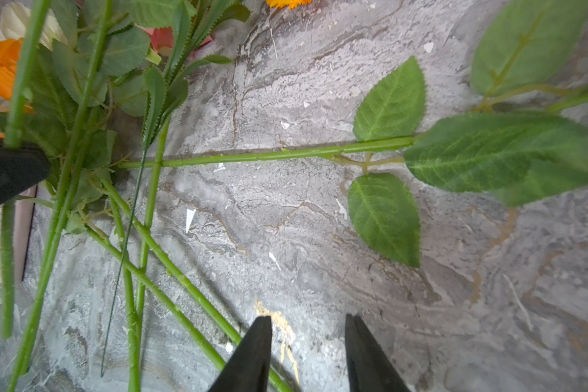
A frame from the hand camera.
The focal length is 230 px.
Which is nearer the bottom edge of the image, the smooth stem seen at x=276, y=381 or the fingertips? The smooth stem seen at x=276, y=381.
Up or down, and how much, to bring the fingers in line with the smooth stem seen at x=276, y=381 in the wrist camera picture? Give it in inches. 2.5 inches down.
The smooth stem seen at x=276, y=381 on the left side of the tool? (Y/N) Y.
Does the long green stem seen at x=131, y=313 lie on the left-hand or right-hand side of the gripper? Left.
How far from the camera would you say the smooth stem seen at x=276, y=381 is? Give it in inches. 5.3 inches.
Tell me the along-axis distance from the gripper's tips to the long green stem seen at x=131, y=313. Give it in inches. 2.3 inches.
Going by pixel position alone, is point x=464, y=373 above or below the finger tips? Below.
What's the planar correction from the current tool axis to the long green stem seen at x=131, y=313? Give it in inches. 5.6 inches left; 2.6 inches down.
